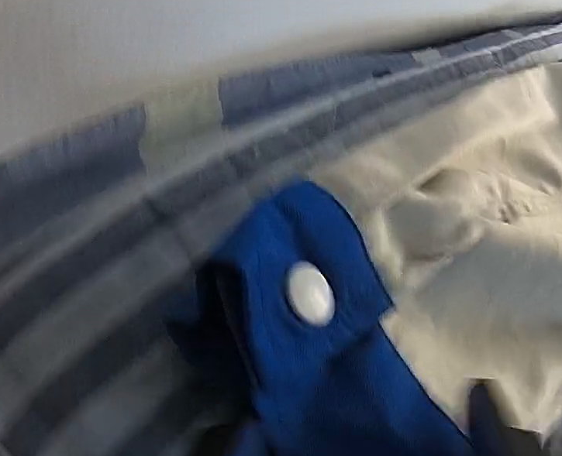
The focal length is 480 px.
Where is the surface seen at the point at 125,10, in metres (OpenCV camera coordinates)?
(-0.042, -0.056, 0.111)

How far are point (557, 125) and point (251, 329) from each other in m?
0.237

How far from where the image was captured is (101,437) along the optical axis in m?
0.097

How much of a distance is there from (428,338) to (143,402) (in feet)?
0.295

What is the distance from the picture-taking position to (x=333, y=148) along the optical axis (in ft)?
0.513

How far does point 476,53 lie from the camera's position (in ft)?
0.765

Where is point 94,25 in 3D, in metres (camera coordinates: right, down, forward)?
(-0.049, -0.051, 0.107)

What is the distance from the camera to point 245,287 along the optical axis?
0.104 meters

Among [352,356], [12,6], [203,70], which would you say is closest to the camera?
[12,6]

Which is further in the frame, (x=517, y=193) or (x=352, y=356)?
(x=517, y=193)

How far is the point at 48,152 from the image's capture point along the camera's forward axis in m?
0.122

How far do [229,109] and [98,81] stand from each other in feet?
0.159

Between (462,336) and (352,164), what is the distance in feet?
0.226

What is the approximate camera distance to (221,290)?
10.6 centimetres

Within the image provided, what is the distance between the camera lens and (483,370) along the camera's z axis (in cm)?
14.9

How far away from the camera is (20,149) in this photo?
0.398 feet

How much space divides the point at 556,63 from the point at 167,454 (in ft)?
1.034

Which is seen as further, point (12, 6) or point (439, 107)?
point (439, 107)

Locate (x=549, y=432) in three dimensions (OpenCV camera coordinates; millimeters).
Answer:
(101, 78, 151)

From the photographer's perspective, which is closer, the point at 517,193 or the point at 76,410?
the point at 76,410

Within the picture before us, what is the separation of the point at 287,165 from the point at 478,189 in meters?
0.084

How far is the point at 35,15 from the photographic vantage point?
91 mm

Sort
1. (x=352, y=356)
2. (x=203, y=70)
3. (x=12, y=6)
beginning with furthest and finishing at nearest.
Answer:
(x=203, y=70), (x=352, y=356), (x=12, y=6)
